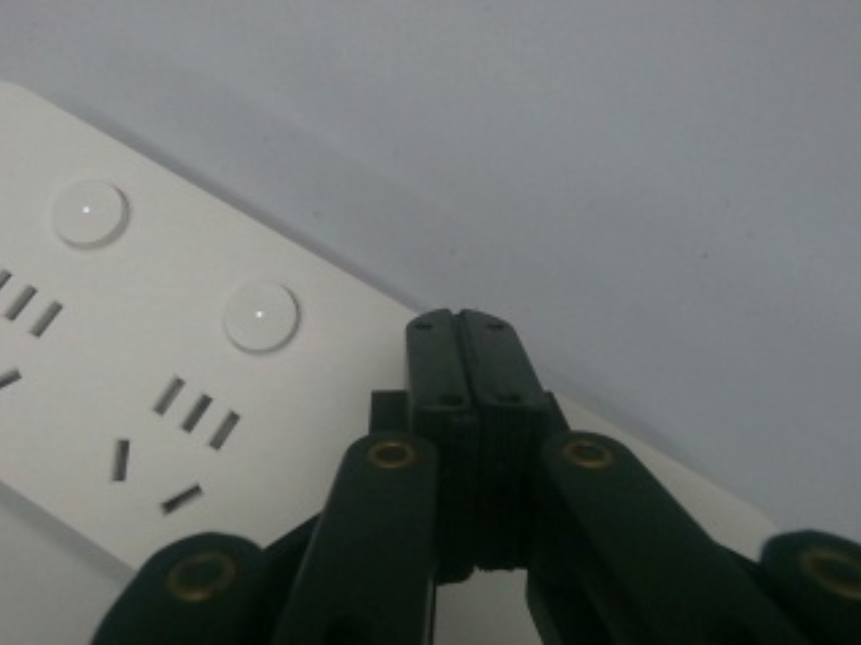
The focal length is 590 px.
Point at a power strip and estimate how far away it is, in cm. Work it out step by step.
Pixel: (98, 329)
Opposite edges: (6, 480), (180, 180)
Size in pixels = sqrt((180 - 6)^2 + (480 - 180)^2) = 347 px
True size: about 6.5 cm
Depth = focal length * true size / size in pixels = 590 * 6.5 / 347 = 11.1 cm
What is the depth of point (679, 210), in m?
0.157
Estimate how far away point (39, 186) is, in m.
0.116
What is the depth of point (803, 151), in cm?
16.4
